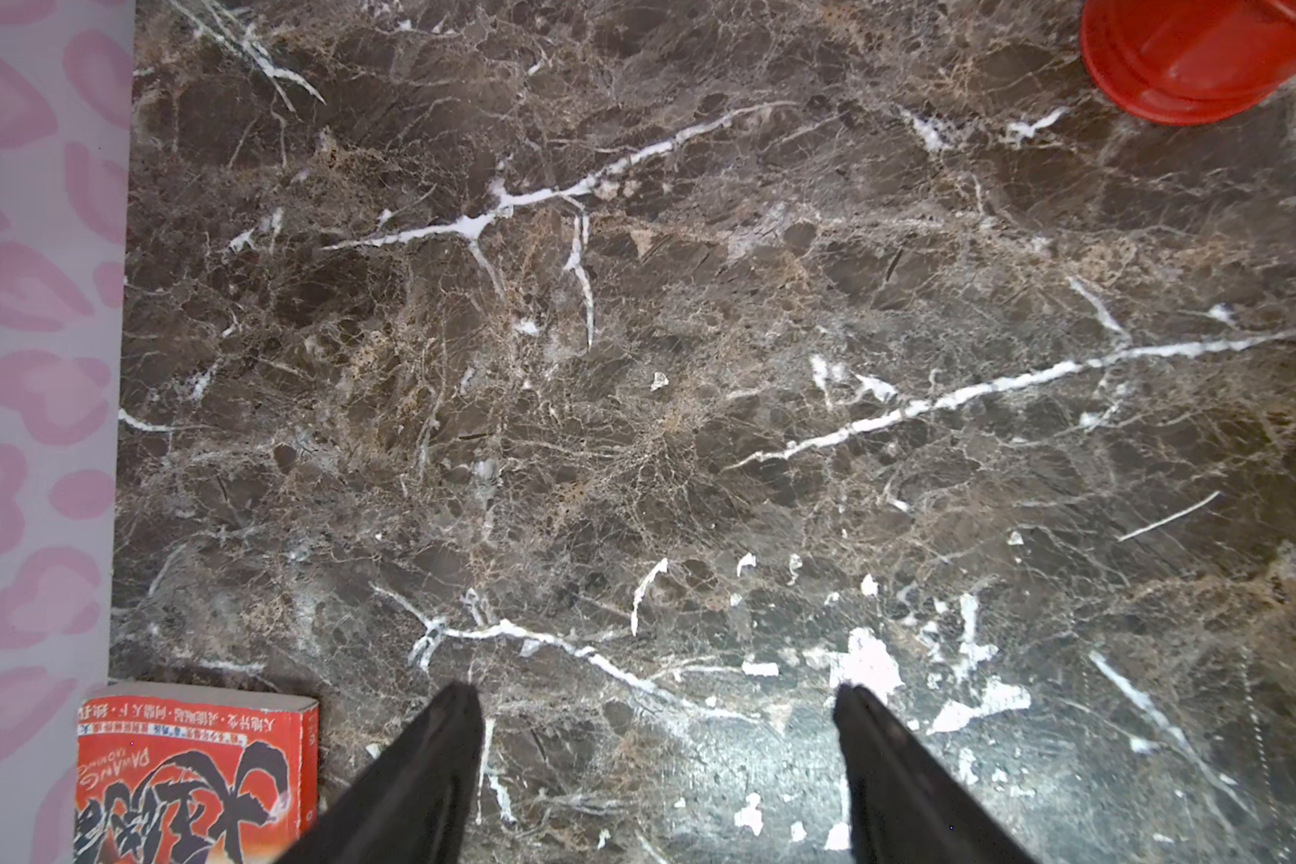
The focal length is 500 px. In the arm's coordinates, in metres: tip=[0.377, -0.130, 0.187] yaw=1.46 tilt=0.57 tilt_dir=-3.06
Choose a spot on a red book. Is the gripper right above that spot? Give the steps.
Red book: at (198, 795)
Spot straight below the gripper: (692, 562)
Gap right in the picture ≈ -0.288 m
Gap up in the picture ≈ -0.130 m
Picture right, in the arm's axes = (cos(yaw), sin(yaw)) = (cos(1.46), sin(1.46)) = (0.111, 0.994)
Picture up, in the arm's axes = (-sin(yaw), cos(yaw)) = (-0.994, 0.111)
Move = gap right × picture right + gap up × picture up = -0.288 × (0.111, 0.994) + (-0.130) × (-0.994, 0.111) = (0.097, -0.301) m
Target = tip + move = (0.377, -0.130) + (0.097, -0.301) = (0.474, -0.431) m
Distance to move = √(0.097² + (-0.301)²) = 0.316 m
Lined up (within 0.02 m)? 0.316 ≥ 0.02, so no
